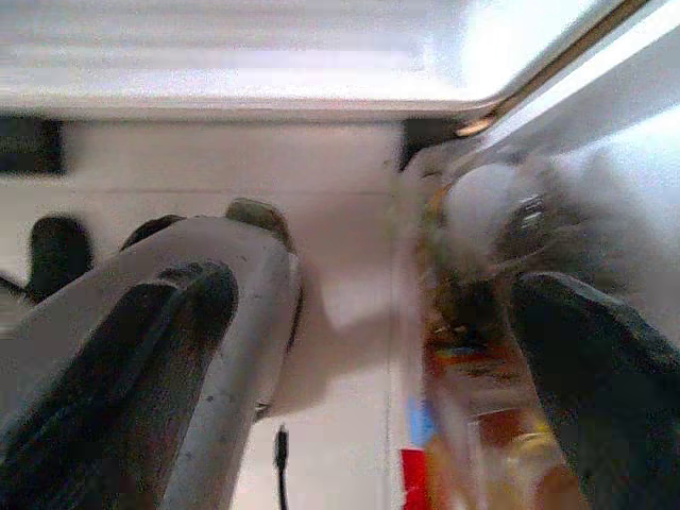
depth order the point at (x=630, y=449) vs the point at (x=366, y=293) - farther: the point at (x=366, y=293)
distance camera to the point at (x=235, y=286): 11.0cm
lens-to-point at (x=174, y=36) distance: 42.4cm
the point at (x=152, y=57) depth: 42.9cm
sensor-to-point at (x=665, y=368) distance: 6.3cm
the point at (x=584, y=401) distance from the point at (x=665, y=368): 1.8cm
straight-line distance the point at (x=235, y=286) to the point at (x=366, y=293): 47.0cm
